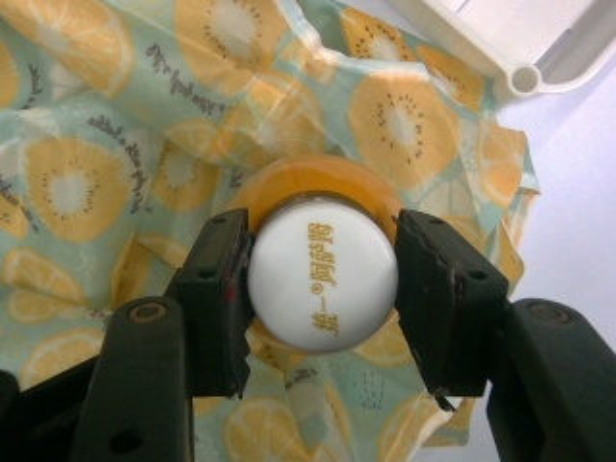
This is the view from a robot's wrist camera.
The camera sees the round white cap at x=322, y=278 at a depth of 3.6 inches.
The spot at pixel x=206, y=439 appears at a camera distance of 6.8 inches.
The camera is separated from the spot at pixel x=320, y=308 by 3.6 inches.
